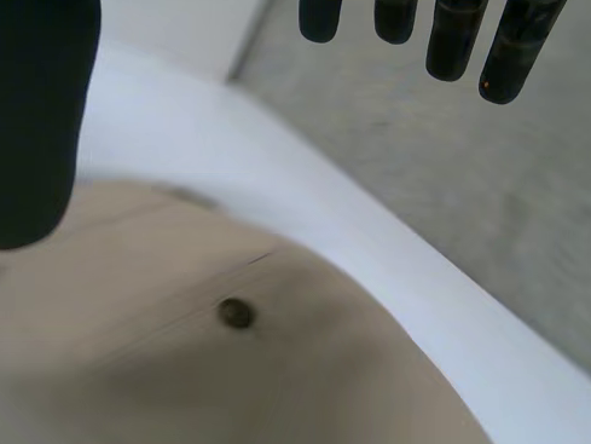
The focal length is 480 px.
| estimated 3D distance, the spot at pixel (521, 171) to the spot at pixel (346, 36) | 36.3 centimetres. |
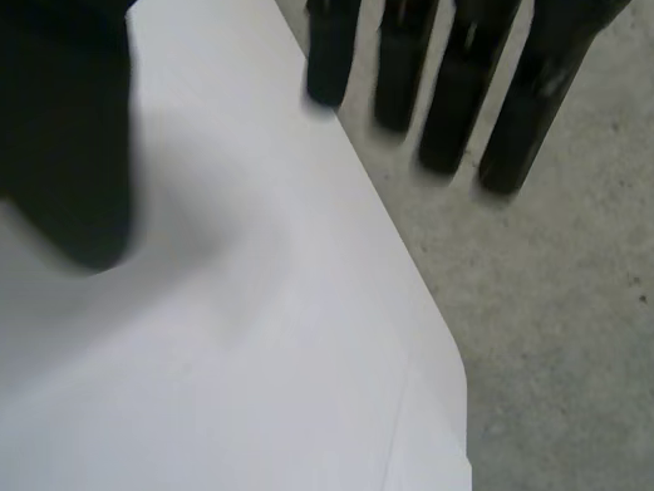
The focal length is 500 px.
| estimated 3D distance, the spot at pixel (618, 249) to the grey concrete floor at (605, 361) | 13.9 centimetres. |
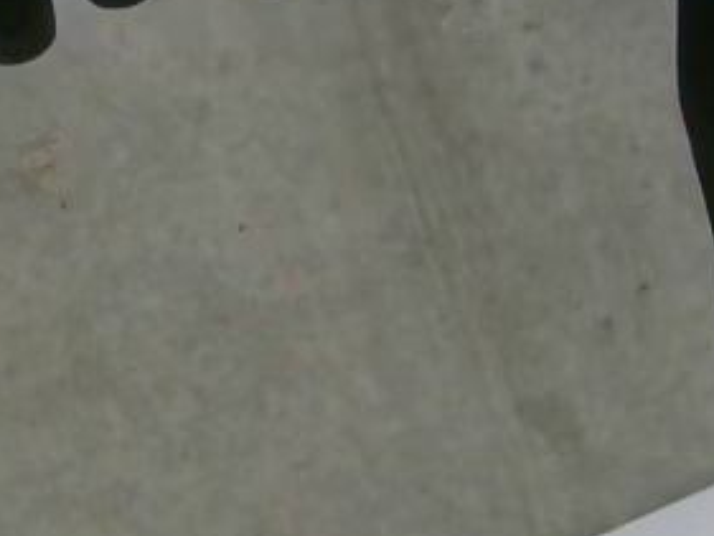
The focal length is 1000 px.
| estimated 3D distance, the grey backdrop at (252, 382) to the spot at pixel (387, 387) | 9.9 centimetres. |
